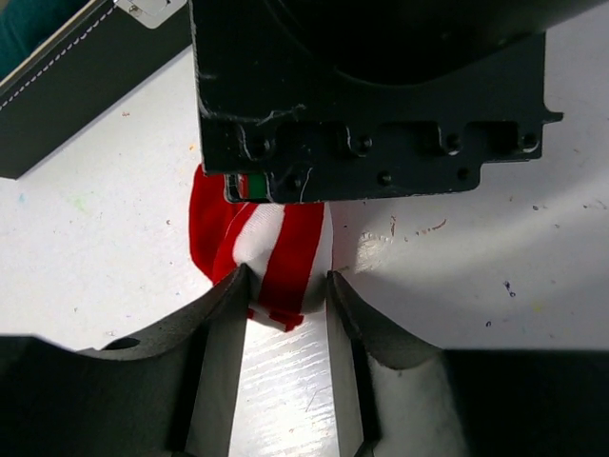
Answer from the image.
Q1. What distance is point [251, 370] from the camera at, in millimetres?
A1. ~185 millimetres

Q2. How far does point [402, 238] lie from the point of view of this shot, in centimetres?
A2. ~16.3 centimetres

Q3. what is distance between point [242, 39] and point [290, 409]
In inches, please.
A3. ~6.4 inches

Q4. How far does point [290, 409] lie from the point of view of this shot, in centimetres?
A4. ~17.6 centimetres

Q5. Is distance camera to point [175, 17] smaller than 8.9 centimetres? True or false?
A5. false

